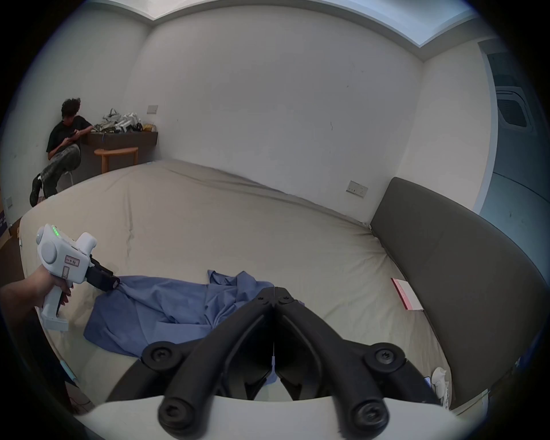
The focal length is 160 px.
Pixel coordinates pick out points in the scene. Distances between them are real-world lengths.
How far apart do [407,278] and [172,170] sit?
172.1cm

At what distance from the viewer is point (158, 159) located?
1.374 metres

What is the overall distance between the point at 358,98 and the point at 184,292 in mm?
1561

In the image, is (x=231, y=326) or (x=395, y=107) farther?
(x=395, y=107)

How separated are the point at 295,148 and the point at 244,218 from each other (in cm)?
76.6

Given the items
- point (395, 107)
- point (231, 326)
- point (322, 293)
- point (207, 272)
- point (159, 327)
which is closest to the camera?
point (231, 326)

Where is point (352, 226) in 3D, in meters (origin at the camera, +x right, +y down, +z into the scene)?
(0.593, 0.048, 1.158)

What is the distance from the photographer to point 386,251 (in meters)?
0.946

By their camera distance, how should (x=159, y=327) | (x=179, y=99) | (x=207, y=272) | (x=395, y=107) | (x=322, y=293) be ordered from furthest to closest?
(x=179, y=99) > (x=395, y=107) > (x=322, y=293) > (x=207, y=272) > (x=159, y=327)

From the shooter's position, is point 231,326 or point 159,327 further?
point 159,327

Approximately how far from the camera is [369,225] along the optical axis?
130.0 cm

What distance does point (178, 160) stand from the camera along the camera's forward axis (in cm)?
131.3

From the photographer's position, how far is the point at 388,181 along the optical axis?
1.157 meters

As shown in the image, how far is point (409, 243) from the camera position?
75.0cm

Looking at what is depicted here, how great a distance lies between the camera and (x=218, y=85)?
1.027m

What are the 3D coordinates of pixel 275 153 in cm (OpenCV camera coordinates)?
(0.2, -53.2, 123.1)

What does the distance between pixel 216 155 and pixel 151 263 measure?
116.9 cm

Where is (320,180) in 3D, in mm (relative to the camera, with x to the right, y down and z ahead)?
(366, -323, 1268)

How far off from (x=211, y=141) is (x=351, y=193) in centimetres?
128.1

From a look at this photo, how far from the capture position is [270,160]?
1259 millimetres

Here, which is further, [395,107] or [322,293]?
[395,107]

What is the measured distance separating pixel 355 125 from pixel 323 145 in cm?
32.7

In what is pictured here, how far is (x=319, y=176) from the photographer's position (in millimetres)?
1254
